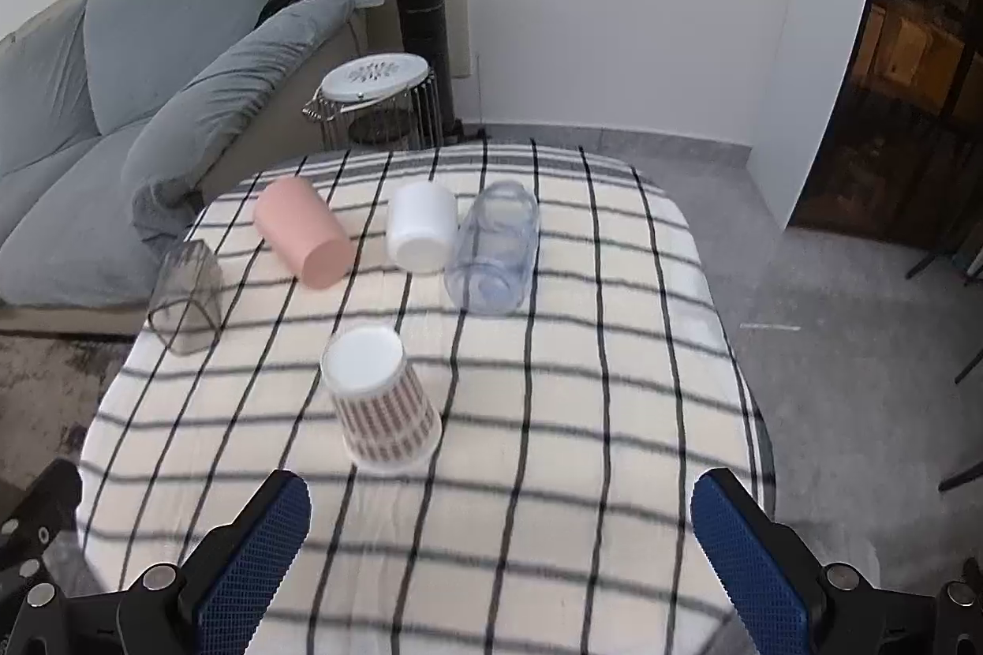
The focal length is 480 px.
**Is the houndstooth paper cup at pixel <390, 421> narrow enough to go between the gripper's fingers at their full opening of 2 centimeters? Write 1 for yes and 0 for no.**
0

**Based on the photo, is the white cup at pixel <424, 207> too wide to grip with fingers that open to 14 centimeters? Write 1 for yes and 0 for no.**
0

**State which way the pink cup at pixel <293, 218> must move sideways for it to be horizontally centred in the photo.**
right

